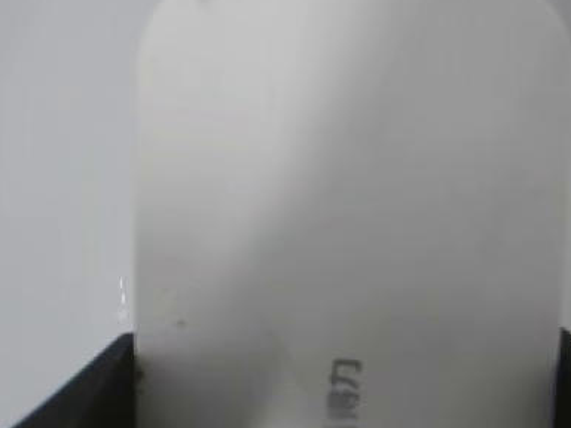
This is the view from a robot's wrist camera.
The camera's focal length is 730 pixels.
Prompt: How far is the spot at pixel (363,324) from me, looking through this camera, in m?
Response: Looks like 0.105 m.

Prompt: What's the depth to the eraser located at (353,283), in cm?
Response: The depth is 10.5 cm.

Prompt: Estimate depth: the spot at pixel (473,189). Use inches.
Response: The depth is 4.0 in.

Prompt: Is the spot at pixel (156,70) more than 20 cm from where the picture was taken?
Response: No

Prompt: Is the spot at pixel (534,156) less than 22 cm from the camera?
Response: Yes

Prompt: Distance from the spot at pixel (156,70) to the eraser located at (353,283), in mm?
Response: Estimated: 41 mm.

